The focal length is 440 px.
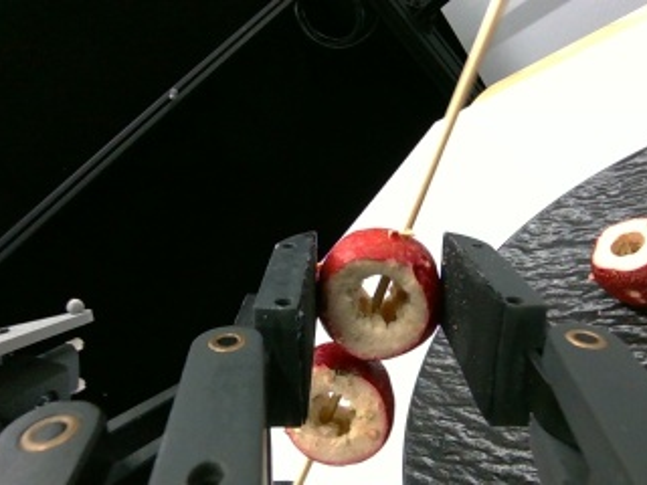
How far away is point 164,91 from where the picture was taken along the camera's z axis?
4.092 ft

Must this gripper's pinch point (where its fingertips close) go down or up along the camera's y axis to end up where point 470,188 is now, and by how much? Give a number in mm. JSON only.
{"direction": "up", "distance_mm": 50}

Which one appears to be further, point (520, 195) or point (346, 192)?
point (346, 192)

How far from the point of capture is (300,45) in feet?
4.633

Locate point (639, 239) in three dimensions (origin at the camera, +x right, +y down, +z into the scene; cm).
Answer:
(10.7, -0.1, 14.3)

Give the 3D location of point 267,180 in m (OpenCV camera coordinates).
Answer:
(-0.169, -0.191, 1.371)

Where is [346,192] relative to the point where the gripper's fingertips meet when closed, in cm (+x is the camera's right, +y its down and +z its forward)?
(6.7, -17.3, 136.4)

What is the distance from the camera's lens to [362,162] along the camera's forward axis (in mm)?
1498

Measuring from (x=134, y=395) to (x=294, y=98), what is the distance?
99.3 centimetres

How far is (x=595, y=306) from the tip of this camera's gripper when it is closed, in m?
0.102

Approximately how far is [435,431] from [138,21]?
1.370m

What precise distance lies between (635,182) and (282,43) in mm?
1376

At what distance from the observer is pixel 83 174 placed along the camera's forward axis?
3.758 ft

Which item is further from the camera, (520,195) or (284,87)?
(284,87)

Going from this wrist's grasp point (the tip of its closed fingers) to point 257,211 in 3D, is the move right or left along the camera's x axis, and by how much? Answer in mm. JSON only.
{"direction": "left", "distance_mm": 212}

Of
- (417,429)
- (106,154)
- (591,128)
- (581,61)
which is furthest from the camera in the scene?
(106,154)

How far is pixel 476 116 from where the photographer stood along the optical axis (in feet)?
1.585

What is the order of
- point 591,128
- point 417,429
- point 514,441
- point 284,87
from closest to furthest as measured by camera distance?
point 514,441, point 417,429, point 591,128, point 284,87

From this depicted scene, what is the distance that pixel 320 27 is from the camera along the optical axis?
4.746ft

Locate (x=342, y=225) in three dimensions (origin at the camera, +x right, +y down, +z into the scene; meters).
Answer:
(0.067, -0.057, 1.470)

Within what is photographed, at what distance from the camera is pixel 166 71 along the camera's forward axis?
1.249m

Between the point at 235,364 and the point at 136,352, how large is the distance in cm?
129.7

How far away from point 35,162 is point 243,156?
0.531m

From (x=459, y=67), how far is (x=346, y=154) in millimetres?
489

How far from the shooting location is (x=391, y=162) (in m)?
1.541

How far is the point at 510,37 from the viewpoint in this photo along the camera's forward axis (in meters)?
1.506

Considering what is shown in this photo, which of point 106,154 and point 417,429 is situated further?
point 106,154
